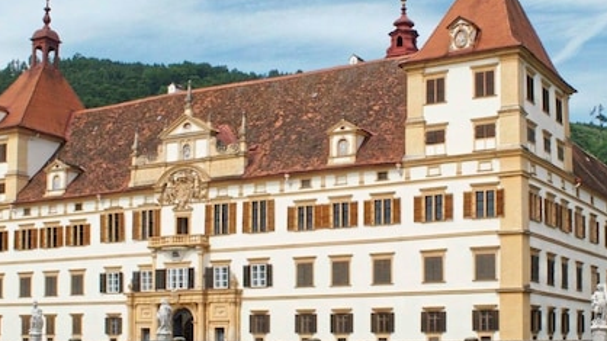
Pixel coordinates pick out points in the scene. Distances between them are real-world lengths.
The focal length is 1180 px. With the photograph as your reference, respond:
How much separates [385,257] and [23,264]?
2244cm

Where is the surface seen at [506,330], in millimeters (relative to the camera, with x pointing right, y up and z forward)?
(8208, -6470, 47591)

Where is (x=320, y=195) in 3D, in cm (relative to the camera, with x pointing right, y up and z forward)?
(76, -112, 5350)

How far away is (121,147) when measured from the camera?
6330 centimetres

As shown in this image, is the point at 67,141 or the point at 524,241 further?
the point at 67,141

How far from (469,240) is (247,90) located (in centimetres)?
1718

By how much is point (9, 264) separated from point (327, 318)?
2087 cm

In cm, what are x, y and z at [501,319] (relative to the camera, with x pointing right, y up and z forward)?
(807, -609, 4781)

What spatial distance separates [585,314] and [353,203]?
12.6 meters

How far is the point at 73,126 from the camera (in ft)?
223

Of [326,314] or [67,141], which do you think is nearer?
[326,314]

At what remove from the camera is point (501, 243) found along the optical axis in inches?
1904

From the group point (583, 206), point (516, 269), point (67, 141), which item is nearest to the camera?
point (516, 269)

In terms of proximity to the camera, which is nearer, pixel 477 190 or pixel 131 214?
pixel 477 190

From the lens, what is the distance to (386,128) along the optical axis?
53.5m

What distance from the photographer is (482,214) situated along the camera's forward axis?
161 ft

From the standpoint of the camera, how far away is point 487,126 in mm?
49397

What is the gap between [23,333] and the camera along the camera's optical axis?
63273 mm

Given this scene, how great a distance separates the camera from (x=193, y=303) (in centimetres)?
5621

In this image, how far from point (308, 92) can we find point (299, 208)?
24.3 ft

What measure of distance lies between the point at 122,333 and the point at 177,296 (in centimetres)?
419

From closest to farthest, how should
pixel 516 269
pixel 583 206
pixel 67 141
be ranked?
pixel 516 269 → pixel 583 206 → pixel 67 141

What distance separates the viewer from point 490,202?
49065mm
